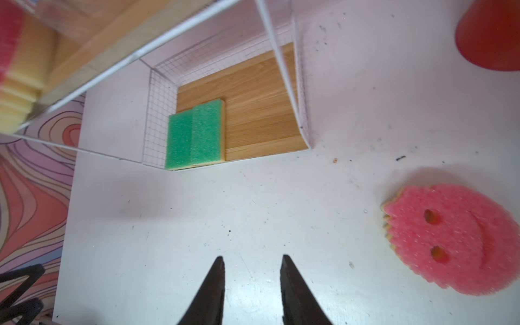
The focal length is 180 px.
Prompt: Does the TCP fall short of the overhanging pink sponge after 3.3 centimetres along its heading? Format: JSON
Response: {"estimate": true}

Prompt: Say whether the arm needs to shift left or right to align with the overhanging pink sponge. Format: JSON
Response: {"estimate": "right"}

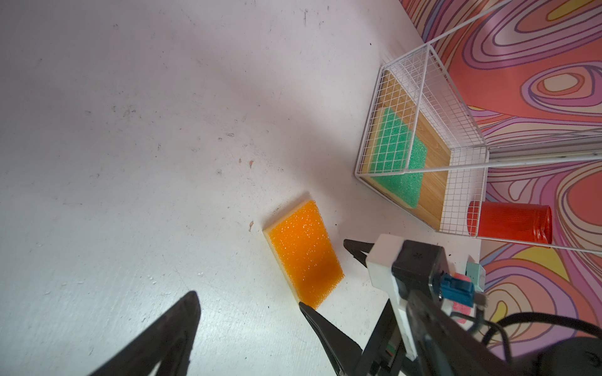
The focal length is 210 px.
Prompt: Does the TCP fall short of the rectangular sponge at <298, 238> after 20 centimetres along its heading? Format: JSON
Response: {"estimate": false}

